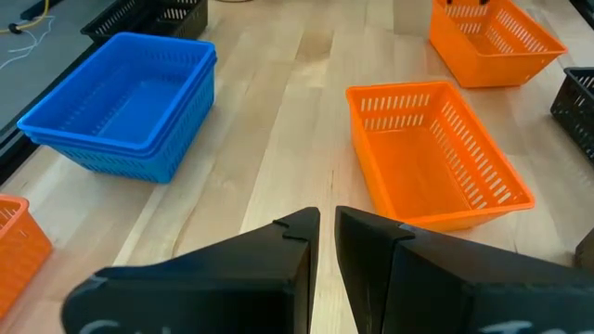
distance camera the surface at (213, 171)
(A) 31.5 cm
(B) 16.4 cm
A
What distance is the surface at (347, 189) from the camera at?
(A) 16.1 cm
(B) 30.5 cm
B
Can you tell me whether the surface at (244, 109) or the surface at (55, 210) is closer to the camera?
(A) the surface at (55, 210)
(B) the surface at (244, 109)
A
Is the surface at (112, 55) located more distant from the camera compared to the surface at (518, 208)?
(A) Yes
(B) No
A
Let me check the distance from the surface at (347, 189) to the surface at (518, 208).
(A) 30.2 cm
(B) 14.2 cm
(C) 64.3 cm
B
